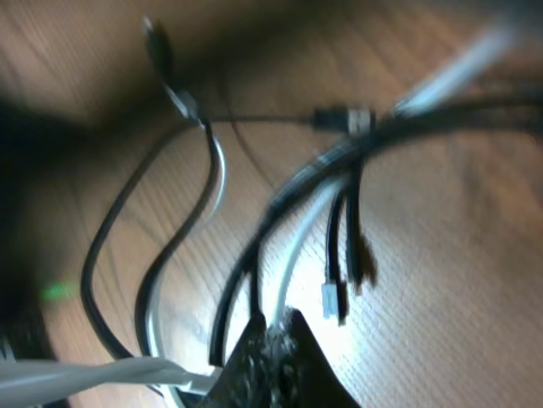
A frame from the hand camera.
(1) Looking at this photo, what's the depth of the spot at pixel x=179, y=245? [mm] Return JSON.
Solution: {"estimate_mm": 283}
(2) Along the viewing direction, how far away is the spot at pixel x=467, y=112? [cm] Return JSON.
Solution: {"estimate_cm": 18.7}
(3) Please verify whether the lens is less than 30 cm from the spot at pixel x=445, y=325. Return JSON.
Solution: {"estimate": true}
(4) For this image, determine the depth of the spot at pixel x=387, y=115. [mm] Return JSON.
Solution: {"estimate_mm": 206}
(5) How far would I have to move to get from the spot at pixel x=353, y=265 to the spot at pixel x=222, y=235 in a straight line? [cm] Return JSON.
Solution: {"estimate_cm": 9.6}
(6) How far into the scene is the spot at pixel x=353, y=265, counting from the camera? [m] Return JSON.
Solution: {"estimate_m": 0.216}
